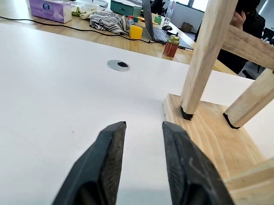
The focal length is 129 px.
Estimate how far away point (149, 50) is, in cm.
55.5
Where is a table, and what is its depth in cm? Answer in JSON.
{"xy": [143, 124], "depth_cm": 21.3}
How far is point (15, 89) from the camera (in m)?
0.201
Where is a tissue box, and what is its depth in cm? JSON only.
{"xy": [50, 10], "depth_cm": 50.7}
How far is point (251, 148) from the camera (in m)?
0.208
